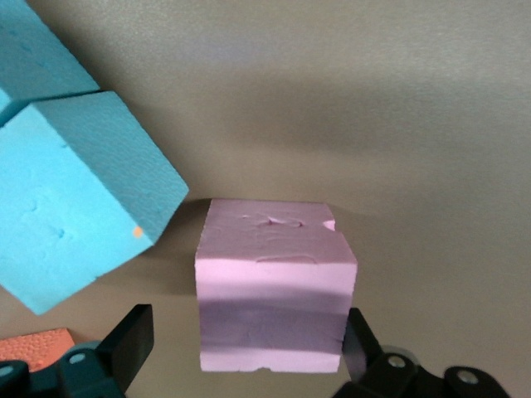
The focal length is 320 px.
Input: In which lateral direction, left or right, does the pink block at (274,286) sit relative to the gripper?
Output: right
